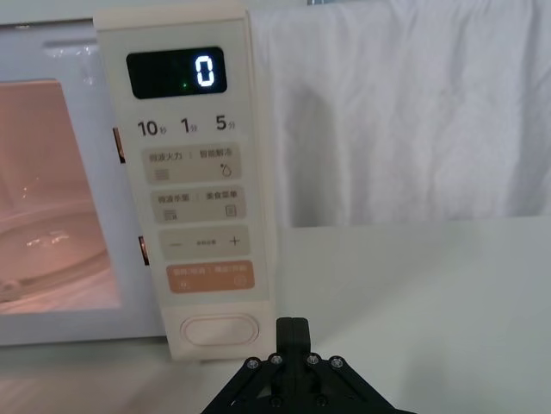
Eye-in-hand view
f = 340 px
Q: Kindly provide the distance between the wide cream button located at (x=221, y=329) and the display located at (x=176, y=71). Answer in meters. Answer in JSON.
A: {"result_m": 0.179}
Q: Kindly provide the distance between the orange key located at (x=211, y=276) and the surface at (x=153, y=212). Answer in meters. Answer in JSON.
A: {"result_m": 0.058}
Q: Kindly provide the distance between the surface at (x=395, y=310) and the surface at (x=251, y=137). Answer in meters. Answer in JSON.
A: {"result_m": 0.226}
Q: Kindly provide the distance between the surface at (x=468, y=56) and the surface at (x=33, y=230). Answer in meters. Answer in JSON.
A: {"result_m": 0.643}
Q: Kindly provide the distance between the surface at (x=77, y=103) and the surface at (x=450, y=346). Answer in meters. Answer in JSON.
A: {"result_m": 0.324}
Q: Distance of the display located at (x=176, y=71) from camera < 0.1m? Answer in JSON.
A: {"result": false}
